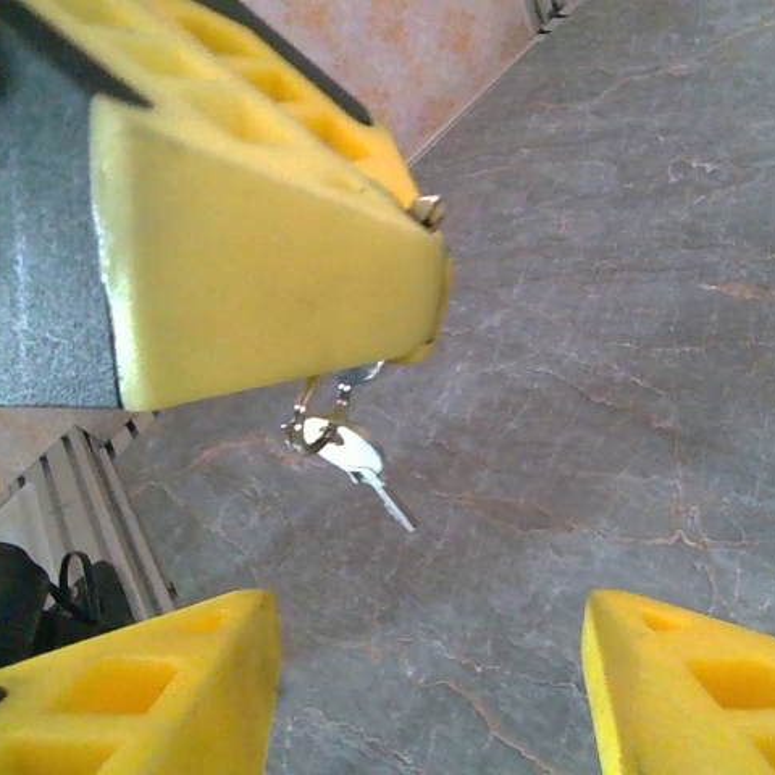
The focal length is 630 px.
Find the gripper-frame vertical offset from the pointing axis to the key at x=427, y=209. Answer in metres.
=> up by 0.057
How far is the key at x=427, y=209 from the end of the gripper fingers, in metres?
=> 0.059
